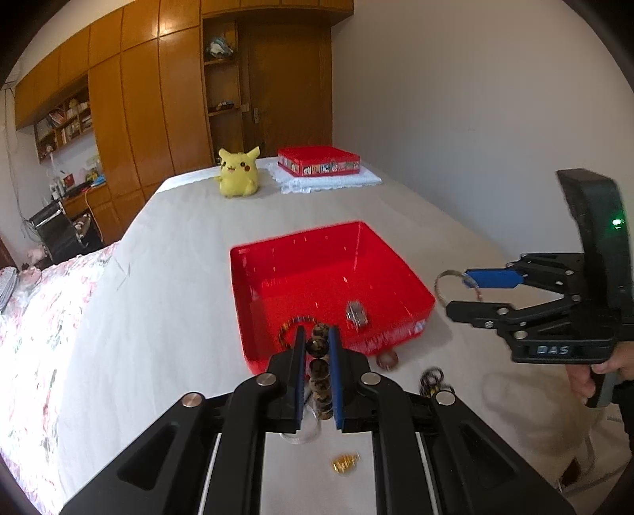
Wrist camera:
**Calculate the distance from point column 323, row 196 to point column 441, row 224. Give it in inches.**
13.7

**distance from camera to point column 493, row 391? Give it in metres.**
0.237

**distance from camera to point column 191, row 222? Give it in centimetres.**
60.0

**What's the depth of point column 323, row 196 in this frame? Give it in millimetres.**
696

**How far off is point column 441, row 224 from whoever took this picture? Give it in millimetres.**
585

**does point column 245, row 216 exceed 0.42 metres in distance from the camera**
yep

